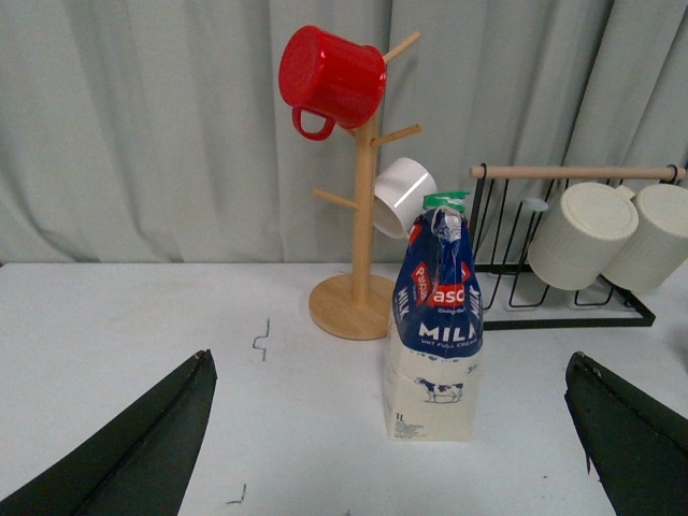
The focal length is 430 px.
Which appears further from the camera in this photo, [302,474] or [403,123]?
[403,123]

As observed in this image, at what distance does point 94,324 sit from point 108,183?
0.171 m

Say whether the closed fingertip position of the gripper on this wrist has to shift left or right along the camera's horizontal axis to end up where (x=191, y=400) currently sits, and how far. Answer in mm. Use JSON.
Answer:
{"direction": "left", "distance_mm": 40}

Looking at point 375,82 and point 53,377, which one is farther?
point 53,377

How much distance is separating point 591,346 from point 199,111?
52.0 centimetres

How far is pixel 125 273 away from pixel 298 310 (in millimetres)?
259

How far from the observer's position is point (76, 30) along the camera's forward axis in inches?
16.68

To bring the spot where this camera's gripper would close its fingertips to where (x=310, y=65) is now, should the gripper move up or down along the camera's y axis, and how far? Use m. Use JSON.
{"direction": "up", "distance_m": 0.179}

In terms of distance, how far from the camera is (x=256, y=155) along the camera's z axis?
516 millimetres

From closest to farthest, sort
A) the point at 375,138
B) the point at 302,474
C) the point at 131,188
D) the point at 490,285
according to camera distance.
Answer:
the point at 302,474
the point at 375,138
the point at 131,188
the point at 490,285

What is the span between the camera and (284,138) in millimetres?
496

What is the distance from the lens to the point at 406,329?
0.326 metres

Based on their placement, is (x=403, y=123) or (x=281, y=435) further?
(x=403, y=123)

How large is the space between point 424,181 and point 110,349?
0.393m

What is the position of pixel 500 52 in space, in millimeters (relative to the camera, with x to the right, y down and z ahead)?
(171, -233, 467)

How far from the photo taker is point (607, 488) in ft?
0.285

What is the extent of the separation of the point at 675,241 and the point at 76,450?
1.693ft

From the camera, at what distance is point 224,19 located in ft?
1.410

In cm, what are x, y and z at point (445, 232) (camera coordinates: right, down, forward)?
(7.0, -2.2, 29.5)

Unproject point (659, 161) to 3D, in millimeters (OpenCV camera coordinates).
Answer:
(400, -131, 539)

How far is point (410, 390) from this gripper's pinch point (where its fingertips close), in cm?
26.1

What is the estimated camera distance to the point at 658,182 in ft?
1.638

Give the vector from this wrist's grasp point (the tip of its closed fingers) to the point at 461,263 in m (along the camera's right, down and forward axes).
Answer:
(0.074, -0.022, 0.199)

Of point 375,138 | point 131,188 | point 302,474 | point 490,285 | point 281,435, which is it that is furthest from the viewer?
point 490,285

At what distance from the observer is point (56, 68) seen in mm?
440

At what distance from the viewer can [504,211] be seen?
1.840 ft

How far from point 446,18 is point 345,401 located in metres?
0.396
